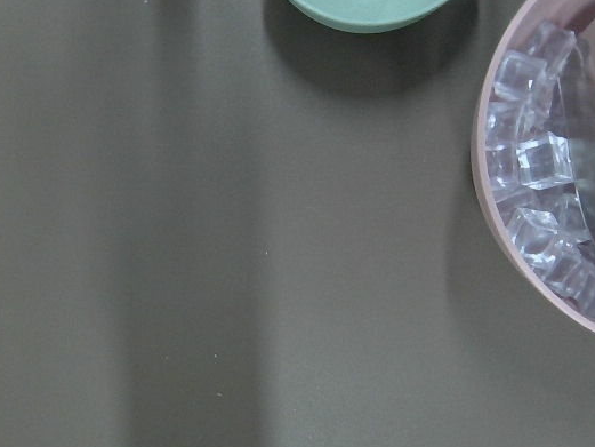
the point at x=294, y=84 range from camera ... 34cm
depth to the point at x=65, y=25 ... 35cm
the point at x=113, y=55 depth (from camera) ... 35cm
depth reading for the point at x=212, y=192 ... 34cm
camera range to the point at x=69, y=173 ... 35cm
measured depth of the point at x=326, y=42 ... 34cm
